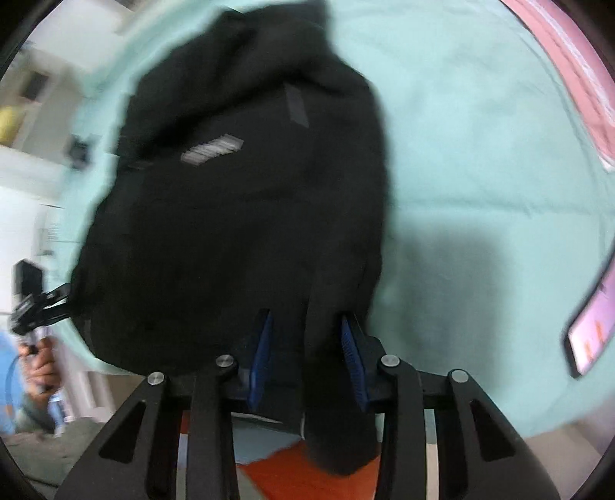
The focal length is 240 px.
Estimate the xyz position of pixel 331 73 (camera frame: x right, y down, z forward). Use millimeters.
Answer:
(28, -203, 197)

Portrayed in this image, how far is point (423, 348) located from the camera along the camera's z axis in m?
0.152

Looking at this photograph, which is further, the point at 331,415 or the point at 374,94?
the point at 374,94

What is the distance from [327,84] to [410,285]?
0.216 metres

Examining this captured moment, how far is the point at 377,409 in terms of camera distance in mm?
63

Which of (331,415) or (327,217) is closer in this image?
(331,415)

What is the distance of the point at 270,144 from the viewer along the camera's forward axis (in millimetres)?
212

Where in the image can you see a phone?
(592,330)

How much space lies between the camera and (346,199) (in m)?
0.169

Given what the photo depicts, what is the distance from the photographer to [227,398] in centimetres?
6.1

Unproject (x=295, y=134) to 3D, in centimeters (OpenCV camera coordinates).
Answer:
(-1.1, -12.0, 20.4)

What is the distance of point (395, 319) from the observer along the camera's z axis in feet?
0.536

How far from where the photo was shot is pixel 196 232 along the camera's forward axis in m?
0.225

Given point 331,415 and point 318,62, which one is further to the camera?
point 318,62

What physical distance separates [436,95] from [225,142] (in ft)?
0.791

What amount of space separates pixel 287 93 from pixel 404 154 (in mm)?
148

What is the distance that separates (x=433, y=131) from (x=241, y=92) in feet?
0.727

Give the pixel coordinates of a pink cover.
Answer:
(576,76)

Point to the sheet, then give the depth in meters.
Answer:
[481, 192], 0.165 meters

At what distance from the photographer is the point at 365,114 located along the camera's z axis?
0.188m
